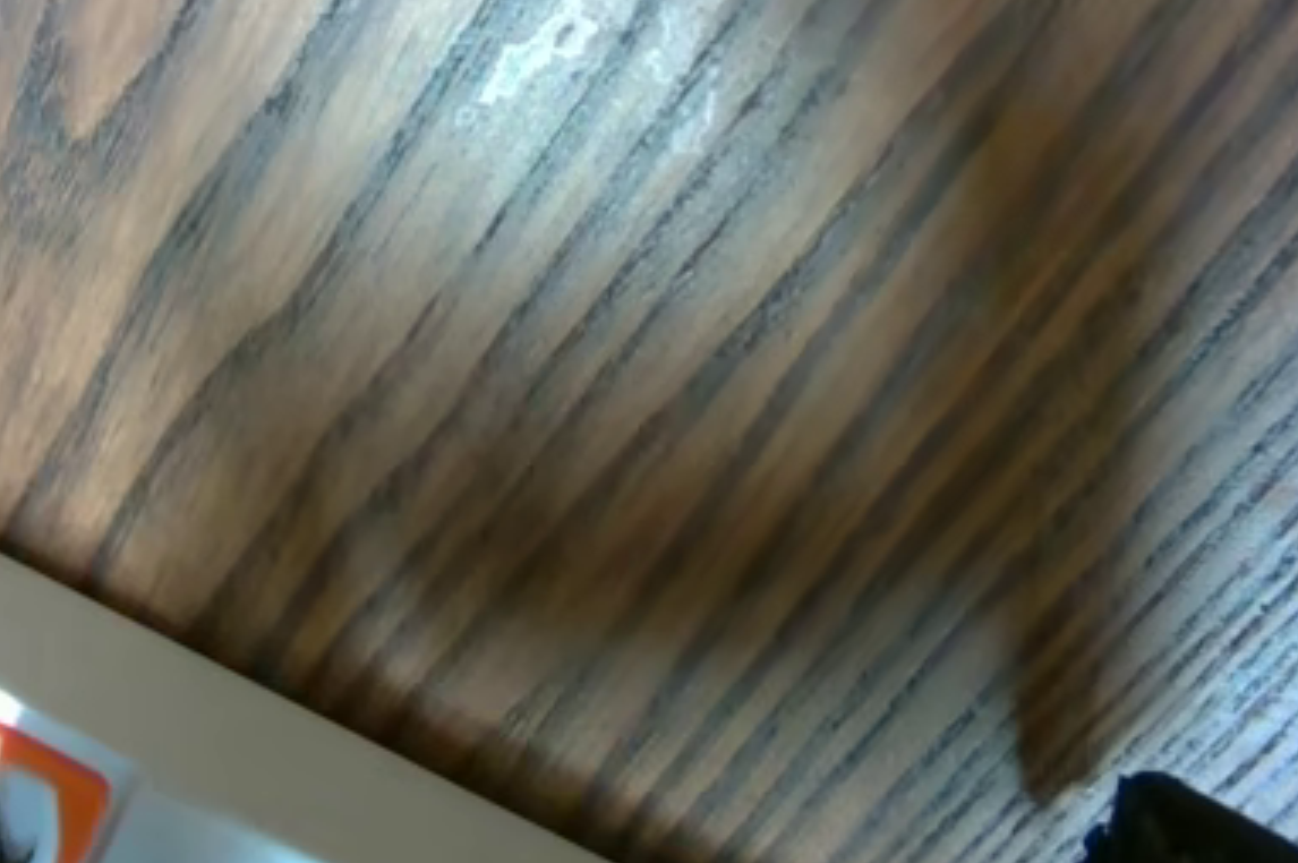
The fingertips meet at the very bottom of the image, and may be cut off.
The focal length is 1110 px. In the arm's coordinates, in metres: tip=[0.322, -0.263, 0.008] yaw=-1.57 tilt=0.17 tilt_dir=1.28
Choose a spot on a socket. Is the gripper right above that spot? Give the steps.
Socket: at (276, 830)
Spot straight below the gripper: (598, 704)
Offset right in the image: about -0.027 m
Offset up in the image: about -0.005 m
Image right, in the arm's axes = (cos(yaw), sin(yaw)) = (cos(-1.57), sin(-1.57)) = (0.001, -1.000)
Image up, in the arm's axes = (-sin(yaw), cos(yaw)) = (1.000, 0.001)
Move = offset right * image right + offset up * image up = -0.027 * (0.001, -1.000) + (-0.005) * (1.000, 0.001) = (-0.005, 0.027) m
New position = tip + move = (0.322, -0.263) + (-0.005, 0.027) = (0.317, -0.236) m
Length of the move = sqrt((-0.005)^2 + 0.027^2) = 0.027 m
Lined up (within 0.02 m)? 0.027 >= 0.02, so no
